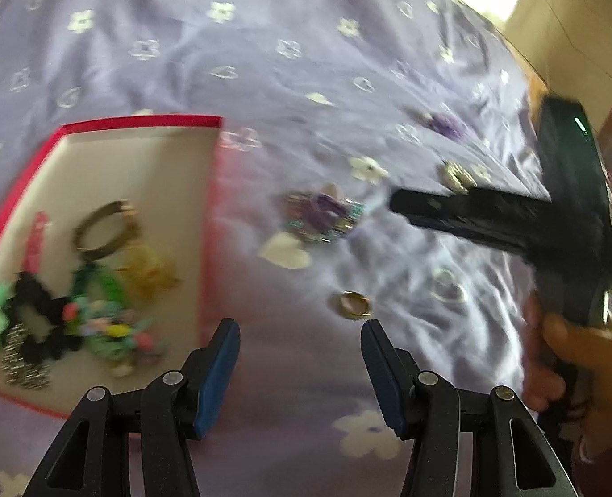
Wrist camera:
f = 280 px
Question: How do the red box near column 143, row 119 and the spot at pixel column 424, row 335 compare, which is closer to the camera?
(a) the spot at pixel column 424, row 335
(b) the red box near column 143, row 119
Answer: (a) the spot at pixel column 424, row 335

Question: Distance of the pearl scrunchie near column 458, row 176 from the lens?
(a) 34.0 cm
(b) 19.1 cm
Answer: (a) 34.0 cm

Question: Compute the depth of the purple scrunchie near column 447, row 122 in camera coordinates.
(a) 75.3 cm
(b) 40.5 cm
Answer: (b) 40.5 cm

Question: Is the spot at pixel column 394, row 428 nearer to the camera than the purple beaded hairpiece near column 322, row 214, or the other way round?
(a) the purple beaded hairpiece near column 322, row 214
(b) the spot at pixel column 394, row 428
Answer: (b) the spot at pixel column 394, row 428

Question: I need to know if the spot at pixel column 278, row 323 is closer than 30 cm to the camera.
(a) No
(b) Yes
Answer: (b) Yes

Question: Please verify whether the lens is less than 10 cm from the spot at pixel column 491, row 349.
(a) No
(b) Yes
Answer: (a) No

